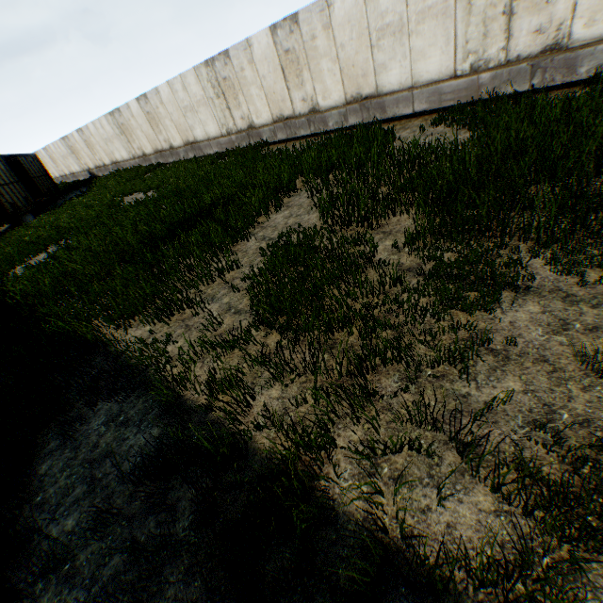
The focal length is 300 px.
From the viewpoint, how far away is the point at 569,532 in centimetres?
175

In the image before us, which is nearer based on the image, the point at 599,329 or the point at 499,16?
the point at 599,329

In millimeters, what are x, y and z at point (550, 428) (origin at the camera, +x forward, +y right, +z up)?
(2262, 1869, -951)

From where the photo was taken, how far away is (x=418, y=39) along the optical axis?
28.3 ft

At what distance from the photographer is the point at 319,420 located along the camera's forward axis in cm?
262

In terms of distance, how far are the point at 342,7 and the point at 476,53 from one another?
13.9 ft

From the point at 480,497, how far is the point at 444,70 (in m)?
10.9

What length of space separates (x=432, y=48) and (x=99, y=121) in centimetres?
2272

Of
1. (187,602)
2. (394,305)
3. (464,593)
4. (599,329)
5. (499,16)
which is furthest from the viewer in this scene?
(499,16)

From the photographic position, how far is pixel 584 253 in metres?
3.43

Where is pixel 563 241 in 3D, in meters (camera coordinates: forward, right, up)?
(3.62, 3.15, 0.72)

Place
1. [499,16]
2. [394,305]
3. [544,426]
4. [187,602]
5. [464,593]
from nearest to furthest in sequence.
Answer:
[464,593] → [187,602] → [544,426] → [394,305] → [499,16]

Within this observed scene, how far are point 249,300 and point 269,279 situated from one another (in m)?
0.47

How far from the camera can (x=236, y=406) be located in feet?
10.9

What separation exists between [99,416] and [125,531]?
1.68 meters

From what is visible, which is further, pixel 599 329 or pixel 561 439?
pixel 599 329

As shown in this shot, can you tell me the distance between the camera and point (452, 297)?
3.47m

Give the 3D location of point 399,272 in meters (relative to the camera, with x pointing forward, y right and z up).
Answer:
(4.19, 1.37, 0.40)

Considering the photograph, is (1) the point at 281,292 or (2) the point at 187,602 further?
(1) the point at 281,292

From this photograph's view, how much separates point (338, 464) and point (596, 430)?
187 centimetres

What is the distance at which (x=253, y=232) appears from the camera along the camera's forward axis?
689 cm

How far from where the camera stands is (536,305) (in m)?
3.11

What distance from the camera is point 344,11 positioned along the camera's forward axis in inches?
362
